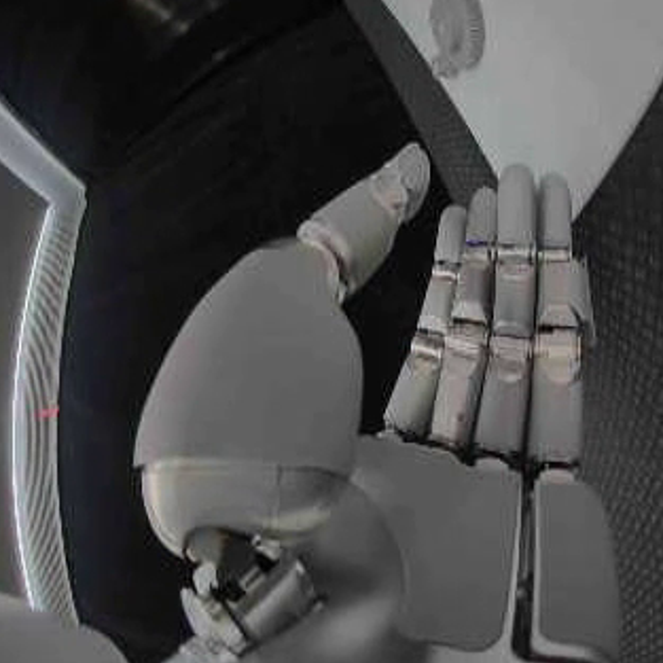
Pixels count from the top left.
nearer of the point at (589, 445) and the point at (172, 301): the point at (589, 445)
depth at the point at (600, 409): 0.16 metres
the point at (195, 45) camera range: 1.11 metres
the point at (613, 227) depth (from camera): 0.10 metres
measured depth of the point at (534, 147): 0.14 metres
the point at (176, 246) z distance from camera: 1.18 metres
distance from the point at (600, 409) to the point at (176, 246): 1.41 metres
